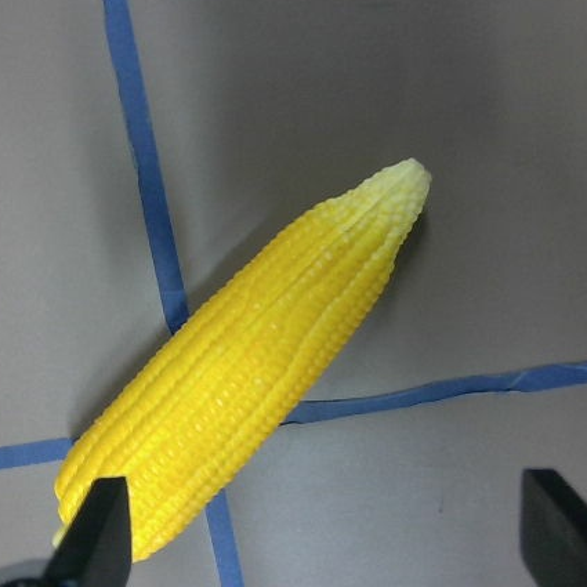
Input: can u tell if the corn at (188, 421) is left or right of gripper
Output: left
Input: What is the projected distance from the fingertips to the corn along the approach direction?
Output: approximately 60 mm
